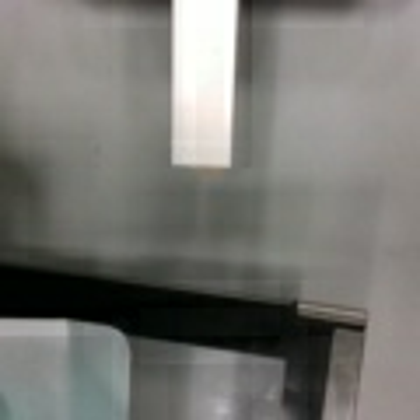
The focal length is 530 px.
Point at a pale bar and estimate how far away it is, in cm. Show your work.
Pixel: (204, 82)
Endpoints: (173, 84), (232, 84)
Apparent size = 232 − 173 = 59 px
Physical size ≈ 1.9 cm
Depth = focal length × physical size ÷ apparent size = 530 × 1.9 ÷ 59 = 17.1 cm
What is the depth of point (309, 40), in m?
0.237
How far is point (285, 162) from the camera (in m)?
0.247
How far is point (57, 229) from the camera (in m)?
0.257
